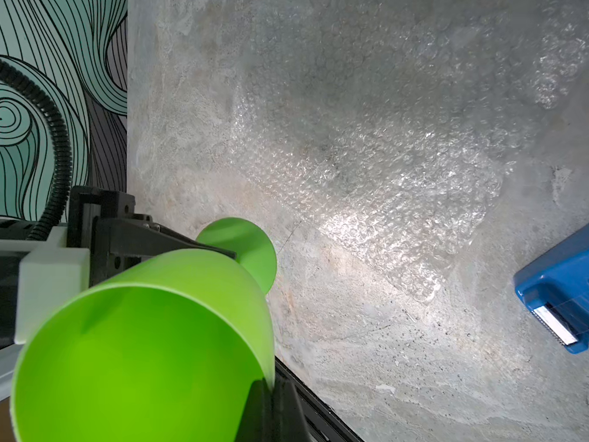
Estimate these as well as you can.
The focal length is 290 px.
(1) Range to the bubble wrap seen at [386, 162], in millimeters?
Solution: About 288 millimeters.
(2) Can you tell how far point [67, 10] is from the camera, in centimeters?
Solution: About 49.3 centimeters.
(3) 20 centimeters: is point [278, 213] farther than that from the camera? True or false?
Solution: True.
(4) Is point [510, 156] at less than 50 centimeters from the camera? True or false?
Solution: True.
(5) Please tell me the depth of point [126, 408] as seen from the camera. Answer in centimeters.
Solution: About 10.4 centimeters.
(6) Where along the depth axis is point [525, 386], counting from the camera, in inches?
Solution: About 10.0 inches.
